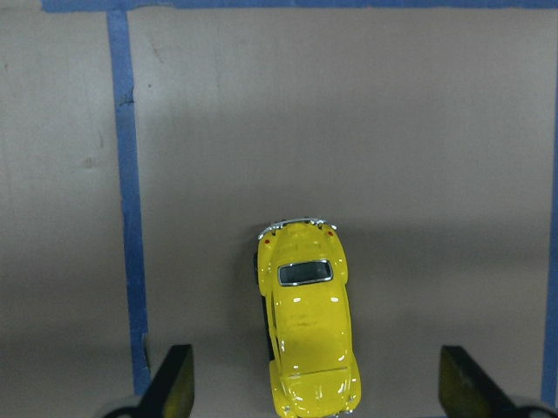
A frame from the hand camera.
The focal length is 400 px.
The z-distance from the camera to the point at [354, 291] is 9 inches.
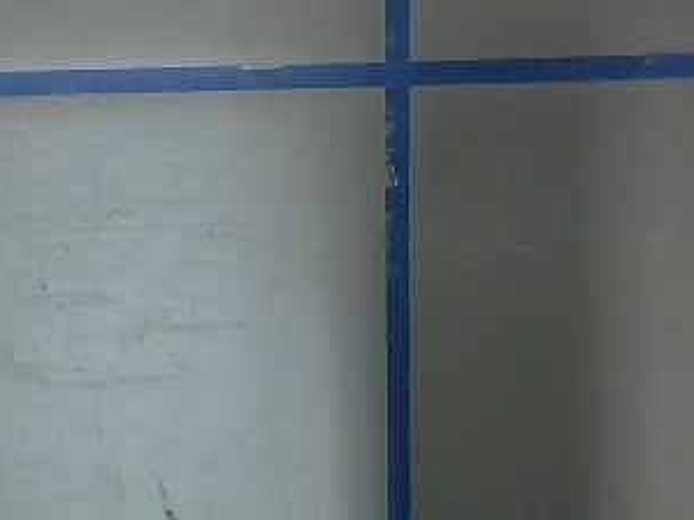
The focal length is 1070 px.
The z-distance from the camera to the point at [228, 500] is 19 inches.
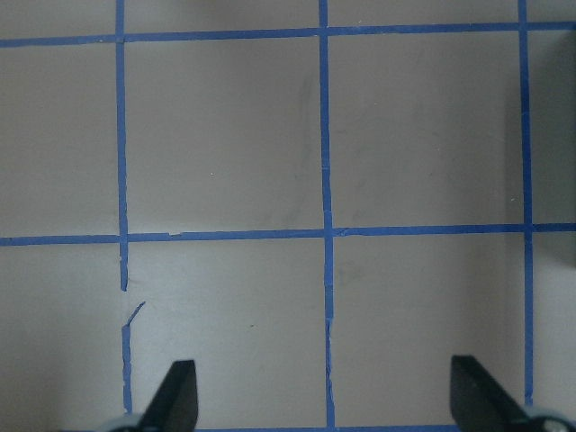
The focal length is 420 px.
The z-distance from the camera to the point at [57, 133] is 20 inches.
